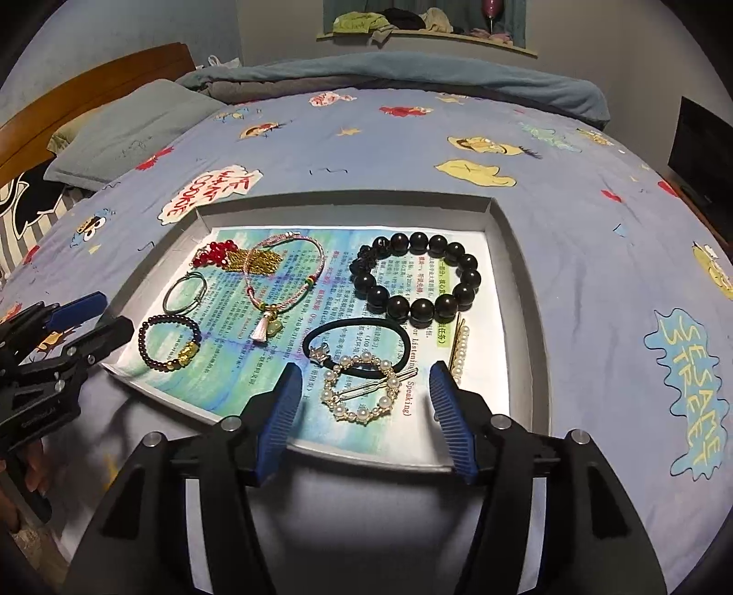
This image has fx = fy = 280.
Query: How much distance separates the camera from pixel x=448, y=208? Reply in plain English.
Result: Close to 213mm.
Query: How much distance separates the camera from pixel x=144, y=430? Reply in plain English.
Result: Close to 127mm.
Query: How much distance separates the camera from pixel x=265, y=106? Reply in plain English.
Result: Close to 732mm.
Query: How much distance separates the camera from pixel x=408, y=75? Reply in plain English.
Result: Close to 769mm.
